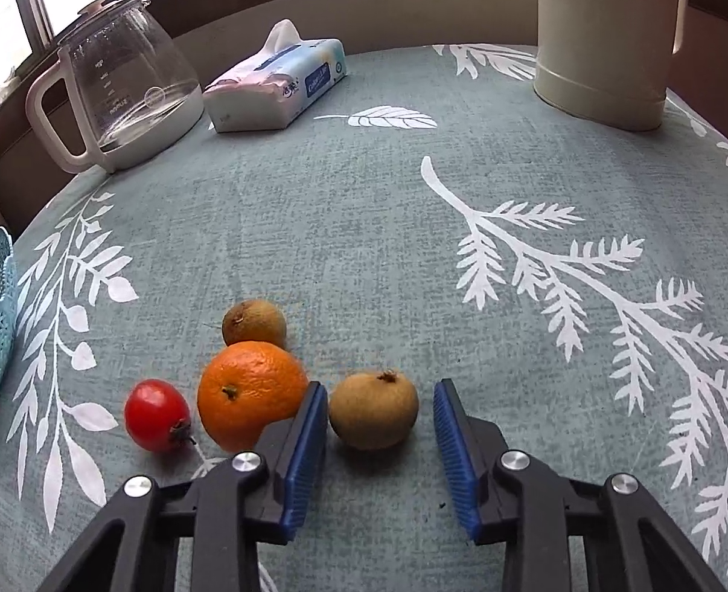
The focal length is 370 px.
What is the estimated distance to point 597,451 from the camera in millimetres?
98

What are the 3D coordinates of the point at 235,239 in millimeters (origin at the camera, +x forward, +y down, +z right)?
(203, -32, -74)

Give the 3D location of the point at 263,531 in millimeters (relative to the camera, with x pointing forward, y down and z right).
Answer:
(64, 49, -22)

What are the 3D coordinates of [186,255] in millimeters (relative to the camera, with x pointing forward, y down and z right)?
(205, -24, -107)

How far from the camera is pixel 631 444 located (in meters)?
0.096

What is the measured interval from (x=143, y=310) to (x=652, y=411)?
24.7 cm

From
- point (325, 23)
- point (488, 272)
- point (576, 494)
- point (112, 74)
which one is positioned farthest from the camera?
point (325, 23)

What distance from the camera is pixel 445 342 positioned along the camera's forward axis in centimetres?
13.9

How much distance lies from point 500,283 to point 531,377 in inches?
1.74

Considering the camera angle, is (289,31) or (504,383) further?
(289,31)

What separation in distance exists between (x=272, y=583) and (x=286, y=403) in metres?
0.064

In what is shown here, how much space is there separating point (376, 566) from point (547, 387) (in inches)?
3.30

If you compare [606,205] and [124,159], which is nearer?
[606,205]

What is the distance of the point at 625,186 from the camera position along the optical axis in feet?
0.559

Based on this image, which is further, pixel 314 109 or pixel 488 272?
pixel 314 109

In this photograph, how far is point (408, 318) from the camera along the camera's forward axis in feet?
0.485

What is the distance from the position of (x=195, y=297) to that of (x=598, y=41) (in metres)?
0.320

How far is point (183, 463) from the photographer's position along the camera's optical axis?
12.6 cm

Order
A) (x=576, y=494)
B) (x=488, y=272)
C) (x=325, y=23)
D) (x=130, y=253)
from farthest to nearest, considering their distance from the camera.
(x=325, y=23) > (x=130, y=253) > (x=488, y=272) > (x=576, y=494)

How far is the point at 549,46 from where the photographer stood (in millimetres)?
225

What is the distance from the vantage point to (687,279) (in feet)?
0.418

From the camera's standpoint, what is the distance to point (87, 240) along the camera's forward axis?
25.3cm

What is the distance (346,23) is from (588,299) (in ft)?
1.644
